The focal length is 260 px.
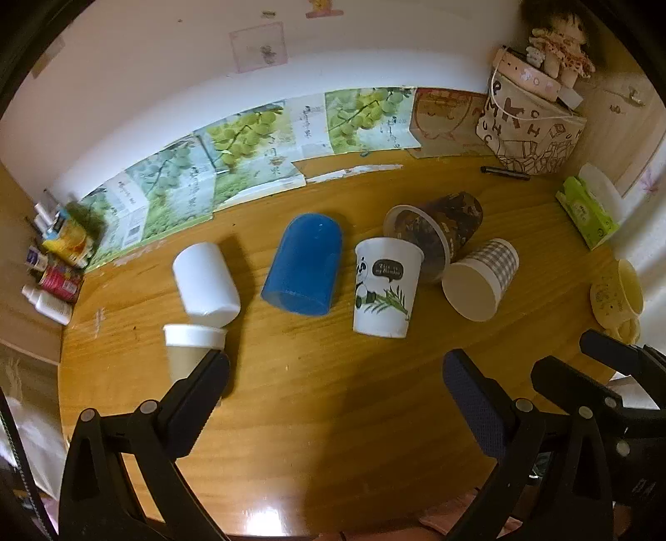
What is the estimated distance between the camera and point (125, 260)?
0.341m

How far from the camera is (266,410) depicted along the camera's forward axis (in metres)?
0.239

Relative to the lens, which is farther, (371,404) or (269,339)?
(269,339)

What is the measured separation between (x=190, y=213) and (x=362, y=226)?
0.915ft

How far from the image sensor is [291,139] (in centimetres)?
38.6

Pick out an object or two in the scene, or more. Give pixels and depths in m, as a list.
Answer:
- panda-print cup (385, 287): 0.226 m
- brown-sleeved paper cup (189, 353): 0.208 m
- blue plastic cup (306, 265): 0.246 m
- grey checked cup (483, 279): 0.214 m
- dark patterned cup (442, 229): 0.228 m
- white cup (205, 281): 0.251 m

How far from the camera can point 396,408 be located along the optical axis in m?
0.233

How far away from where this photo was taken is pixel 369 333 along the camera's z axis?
0.232 metres

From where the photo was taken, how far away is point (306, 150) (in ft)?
1.317

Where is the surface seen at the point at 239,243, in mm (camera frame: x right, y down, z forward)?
(-128, -47, 332)

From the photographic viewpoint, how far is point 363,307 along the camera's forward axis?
23.1cm

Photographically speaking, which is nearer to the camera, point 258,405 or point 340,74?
point 258,405

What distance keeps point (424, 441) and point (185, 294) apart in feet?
0.982

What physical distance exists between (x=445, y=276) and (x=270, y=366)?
21.3 centimetres

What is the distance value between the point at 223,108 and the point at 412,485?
54.3cm

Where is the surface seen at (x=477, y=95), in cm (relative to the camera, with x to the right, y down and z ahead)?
(27.9, -35.4, 34.2)

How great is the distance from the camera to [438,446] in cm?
20.9

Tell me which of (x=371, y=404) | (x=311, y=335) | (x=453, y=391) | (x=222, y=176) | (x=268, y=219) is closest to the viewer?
(x=453, y=391)
